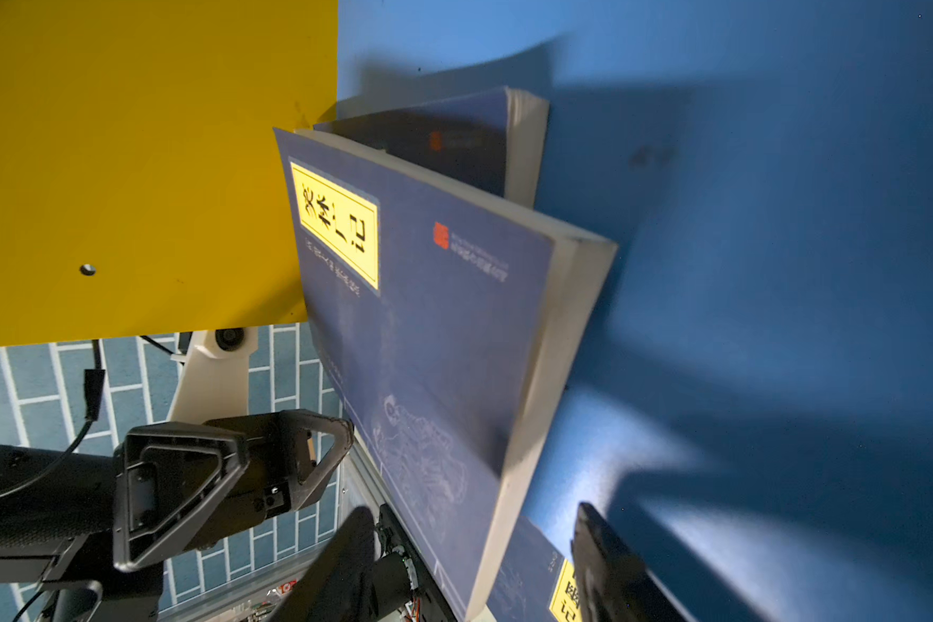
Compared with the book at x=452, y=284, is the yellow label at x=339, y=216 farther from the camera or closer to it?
farther
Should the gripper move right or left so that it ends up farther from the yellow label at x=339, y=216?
right
